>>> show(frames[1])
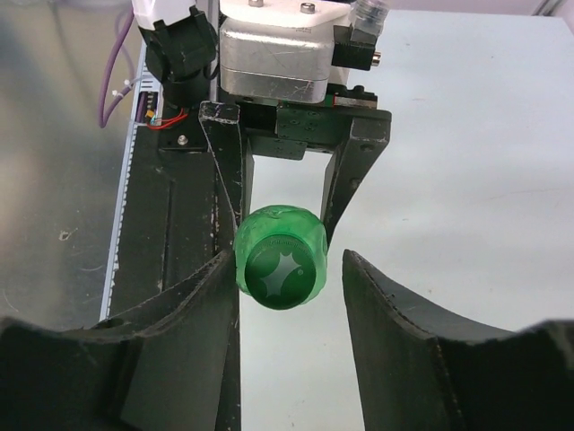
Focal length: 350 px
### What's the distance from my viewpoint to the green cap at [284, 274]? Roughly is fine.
Its depth is about 14 cm.

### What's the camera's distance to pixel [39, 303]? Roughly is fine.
About 41 cm from the camera.

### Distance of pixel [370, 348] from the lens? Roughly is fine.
9 cm or so.

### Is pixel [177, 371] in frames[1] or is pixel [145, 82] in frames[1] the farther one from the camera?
Pixel [145, 82] in frames[1] is the more distant one.

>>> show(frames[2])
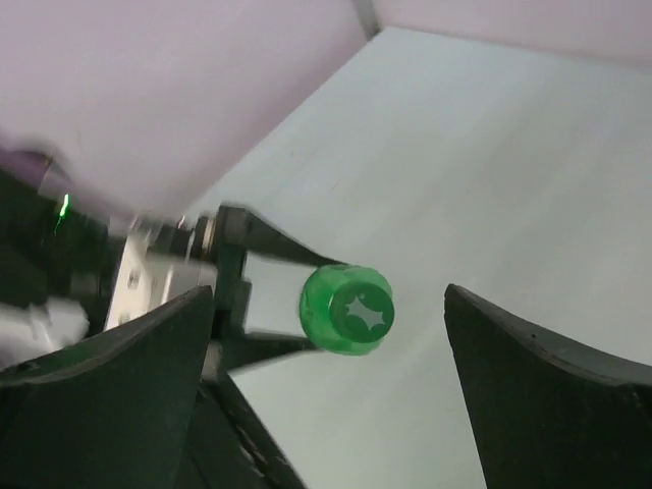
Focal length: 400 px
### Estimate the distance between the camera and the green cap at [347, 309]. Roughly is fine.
Close to 20 cm.

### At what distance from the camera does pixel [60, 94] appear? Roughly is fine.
Maybe 62 cm.

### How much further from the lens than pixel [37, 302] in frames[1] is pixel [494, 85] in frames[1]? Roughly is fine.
24 cm.

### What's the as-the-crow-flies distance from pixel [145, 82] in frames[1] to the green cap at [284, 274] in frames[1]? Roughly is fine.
It comes to 54 cm.

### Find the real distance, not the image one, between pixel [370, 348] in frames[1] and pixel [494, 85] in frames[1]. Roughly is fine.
I'd say 72 cm.

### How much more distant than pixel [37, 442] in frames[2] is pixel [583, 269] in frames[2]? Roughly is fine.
Around 37 cm, I think.

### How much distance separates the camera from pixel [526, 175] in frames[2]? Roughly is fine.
About 53 cm.

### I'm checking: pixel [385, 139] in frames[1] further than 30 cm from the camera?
no

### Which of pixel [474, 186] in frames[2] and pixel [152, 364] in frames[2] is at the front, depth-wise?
Pixel [152, 364] in frames[2] is the nearer one.

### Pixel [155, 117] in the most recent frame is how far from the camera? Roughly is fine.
It's 73 cm away.

